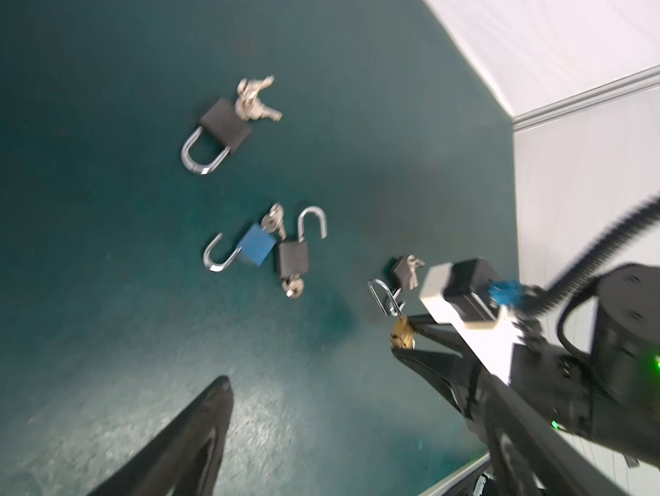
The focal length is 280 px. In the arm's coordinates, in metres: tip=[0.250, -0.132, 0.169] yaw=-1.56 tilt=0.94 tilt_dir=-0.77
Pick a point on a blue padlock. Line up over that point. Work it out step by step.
Blue padlock: at (256, 249)
Going straight down, the gripper lands at: (198, 331)
Error right in the picture: about 0.038 m
Error up in the picture: about 0.059 m
Picture right, in the arm's axes = (cos(yaw), sin(yaw)) = (cos(-1.56), sin(-1.56)) = (0.011, -1.000)
Picture up, in the arm's axes = (-sin(yaw), cos(yaw)) = (1.000, 0.011)
Move = error right * picture right + error up * picture up = 0.038 * (0.011, -1.000) + 0.059 * (1.000, 0.011) = (0.059, -0.037) m
Target = tip + move = (0.250, -0.132) + (0.059, -0.037) = (0.309, -0.169) m
Length of the move = sqrt(0.059^2 + (-0.037)^2) = 0.070 m
Lined up already (within 0.02 m)? 0.070 >= 0.02, so no
